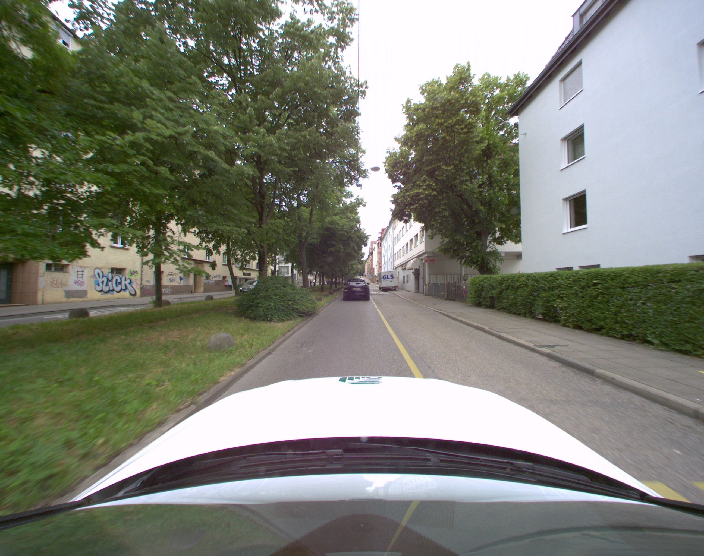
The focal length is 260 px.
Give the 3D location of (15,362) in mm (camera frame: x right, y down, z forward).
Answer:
(-4104, 1024, 3169)

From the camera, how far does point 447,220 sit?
17678 mm

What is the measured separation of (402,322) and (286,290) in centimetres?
425

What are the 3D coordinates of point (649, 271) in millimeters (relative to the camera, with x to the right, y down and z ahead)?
(6305, -98, 5678)

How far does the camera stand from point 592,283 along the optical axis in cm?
721

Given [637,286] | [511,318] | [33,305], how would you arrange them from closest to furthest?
[637,286] → [511,318] → [33,305]

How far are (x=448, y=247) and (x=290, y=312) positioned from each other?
13031 mm

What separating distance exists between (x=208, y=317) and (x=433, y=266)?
76.0 ft

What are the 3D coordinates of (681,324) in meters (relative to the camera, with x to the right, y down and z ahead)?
(6.24, 0.91, 5.06)

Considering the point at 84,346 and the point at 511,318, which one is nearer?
the point at 84,346

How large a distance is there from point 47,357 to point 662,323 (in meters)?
10.9

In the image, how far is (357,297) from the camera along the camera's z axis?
18617 mm

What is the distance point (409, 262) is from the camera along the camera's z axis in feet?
97.5

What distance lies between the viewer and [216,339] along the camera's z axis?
5.10 m

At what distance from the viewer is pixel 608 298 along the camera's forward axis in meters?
6.67

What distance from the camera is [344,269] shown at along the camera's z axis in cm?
3660

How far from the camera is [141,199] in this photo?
5.52m

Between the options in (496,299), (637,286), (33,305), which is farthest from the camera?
(33,305)

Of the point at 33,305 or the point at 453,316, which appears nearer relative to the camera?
the point at 453,316

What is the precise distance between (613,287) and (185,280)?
3325 cm

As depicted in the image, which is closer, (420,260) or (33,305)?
(33,305)

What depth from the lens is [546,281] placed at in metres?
8.82

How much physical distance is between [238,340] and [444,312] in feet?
30.5
